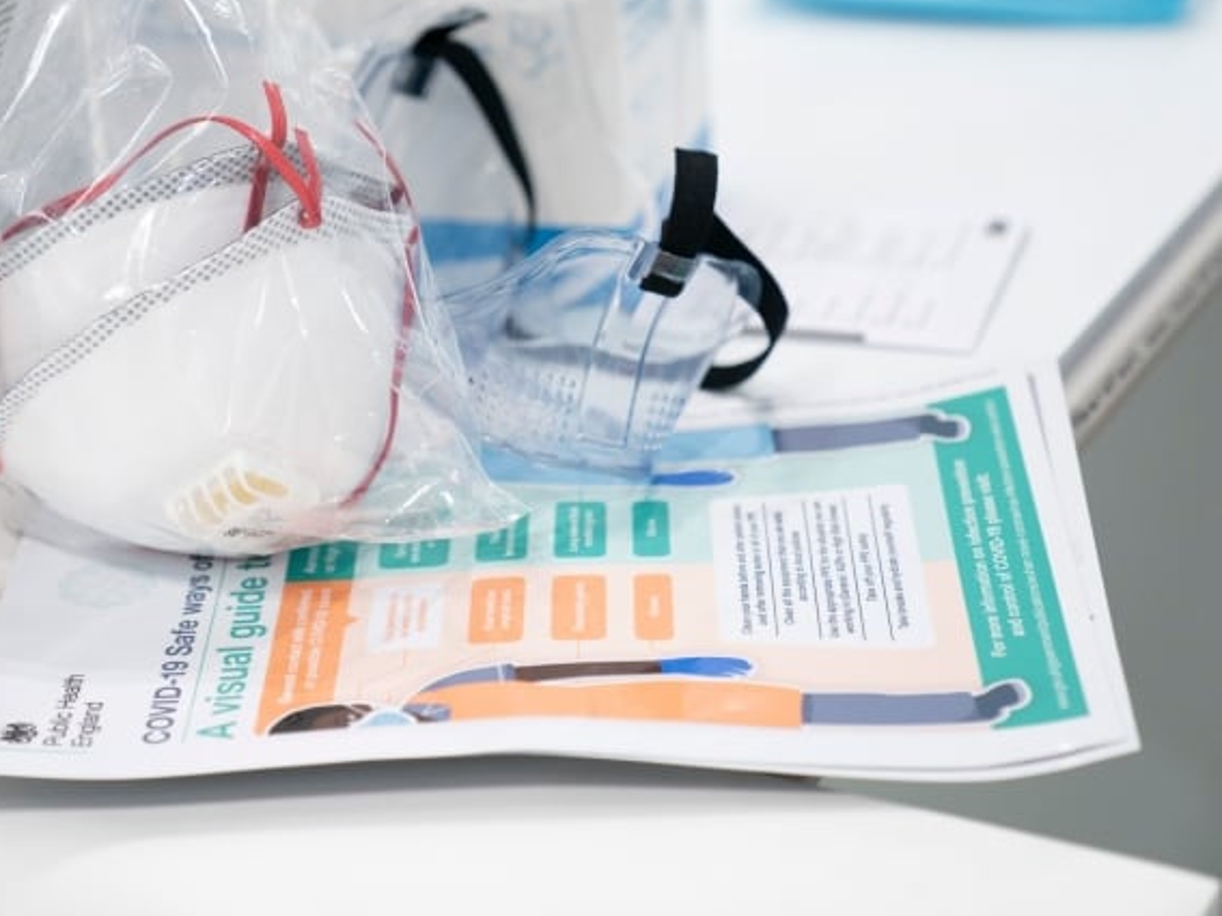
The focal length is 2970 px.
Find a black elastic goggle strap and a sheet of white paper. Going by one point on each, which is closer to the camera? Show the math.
Black elastic goggle strap: pixel (716, 242), depth: about 82.5 cm
Sheet of white paper: pixel (886, 270), depth: about 94.4 cm
Compare the depths: 82.5 < 94.4
Closer to the camera: black elastic goggle strap
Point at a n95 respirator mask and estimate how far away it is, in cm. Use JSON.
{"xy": [212, 356], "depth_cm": 75.7}
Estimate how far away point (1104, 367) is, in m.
0.885
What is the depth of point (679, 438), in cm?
84.7
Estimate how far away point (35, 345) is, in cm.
77.1
